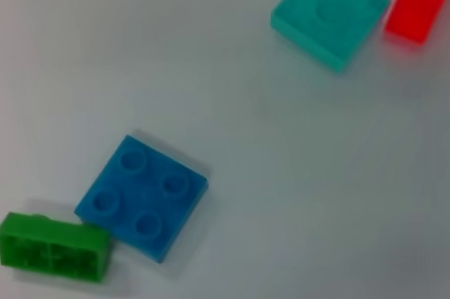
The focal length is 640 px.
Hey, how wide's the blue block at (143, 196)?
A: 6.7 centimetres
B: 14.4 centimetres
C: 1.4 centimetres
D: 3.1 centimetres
D

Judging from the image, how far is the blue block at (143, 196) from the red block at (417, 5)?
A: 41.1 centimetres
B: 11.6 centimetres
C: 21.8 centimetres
B

